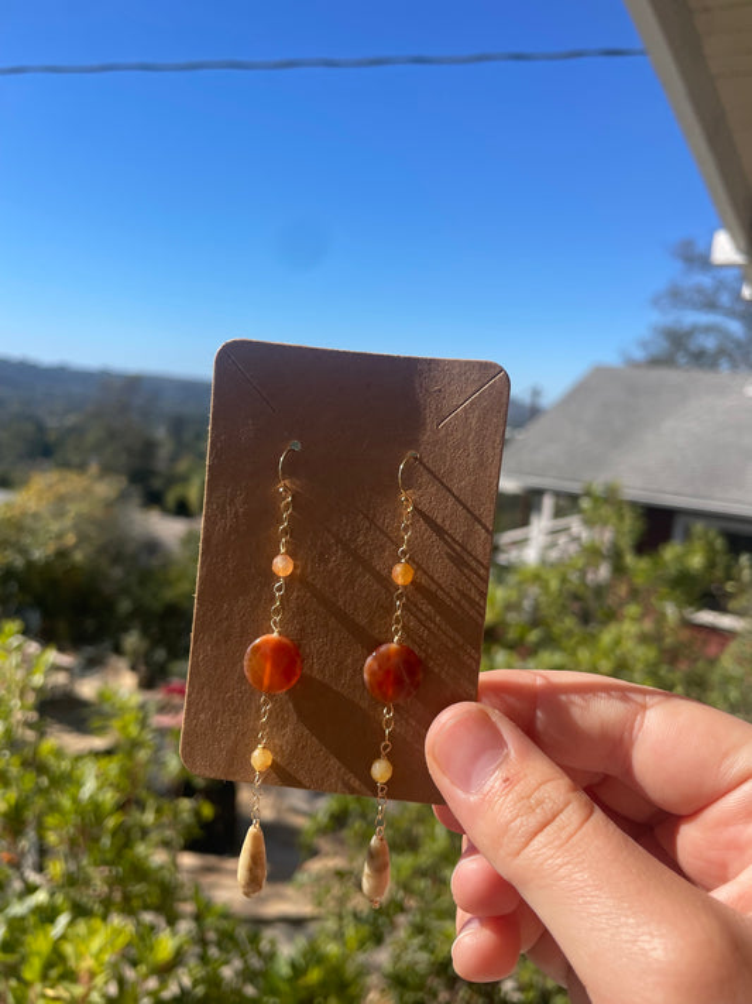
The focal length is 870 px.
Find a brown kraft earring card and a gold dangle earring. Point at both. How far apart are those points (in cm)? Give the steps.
Brown kraft earring card: pixel (342, 557), depth: about 18.2 cm
Gold dangle earring: pixel (267, 677), depth: about 17.6 cm
Gap in the image plane: about 2.8 cm
Depth gap = 18.2 - 17.6 = 0.6 cm
Distance = sqrt(gap in the image plane^2 + depth gap^2) = sqrt(2.8^2 + 0.6^2) = 2.9 cm
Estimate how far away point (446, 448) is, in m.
0.18
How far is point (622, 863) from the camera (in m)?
0.16
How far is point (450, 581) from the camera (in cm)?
18.0
